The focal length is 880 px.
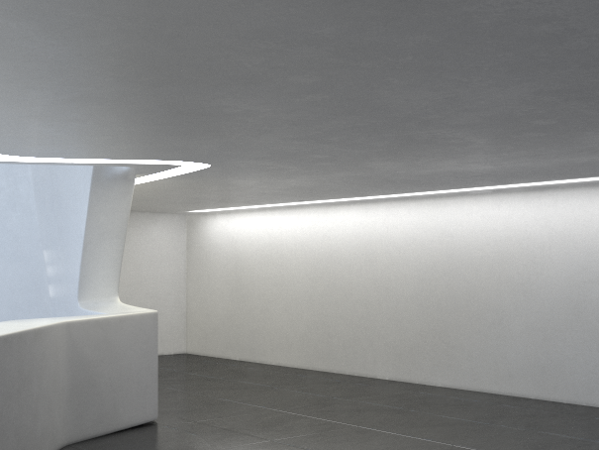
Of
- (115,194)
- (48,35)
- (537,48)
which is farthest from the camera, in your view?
(115,194)

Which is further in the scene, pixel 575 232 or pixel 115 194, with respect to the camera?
pixel 575 232

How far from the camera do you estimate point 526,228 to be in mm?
16546

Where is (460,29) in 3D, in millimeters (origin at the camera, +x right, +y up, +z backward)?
(1025, 1246, -5779)

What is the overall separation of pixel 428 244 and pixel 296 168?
5744 mm

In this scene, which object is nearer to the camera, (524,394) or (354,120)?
(354,120)

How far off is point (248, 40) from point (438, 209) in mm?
12667

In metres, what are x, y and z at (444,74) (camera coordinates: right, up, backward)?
(1.14, 1.19, -7.15)

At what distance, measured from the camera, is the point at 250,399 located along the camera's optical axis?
15.7 m

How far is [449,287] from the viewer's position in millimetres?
17721

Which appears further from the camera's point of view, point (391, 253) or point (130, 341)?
point (391, 253)

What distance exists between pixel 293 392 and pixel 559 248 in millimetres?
5548

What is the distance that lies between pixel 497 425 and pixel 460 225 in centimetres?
514

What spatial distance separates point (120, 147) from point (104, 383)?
3.71 m

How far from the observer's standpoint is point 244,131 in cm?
969

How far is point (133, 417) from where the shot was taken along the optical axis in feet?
42.0

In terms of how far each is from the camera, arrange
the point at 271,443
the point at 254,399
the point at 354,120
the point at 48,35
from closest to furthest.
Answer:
the point at 48,35 → the point at 354,120 → the point at 271,443 → the point at 254,399

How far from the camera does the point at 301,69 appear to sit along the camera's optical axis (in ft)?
22.1

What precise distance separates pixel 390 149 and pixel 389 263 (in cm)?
794

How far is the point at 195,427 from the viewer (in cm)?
1291

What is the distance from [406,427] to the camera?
518 inches

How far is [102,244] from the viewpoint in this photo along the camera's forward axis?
575 inches

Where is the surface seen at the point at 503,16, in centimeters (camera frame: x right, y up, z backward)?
(123, 126, -552)
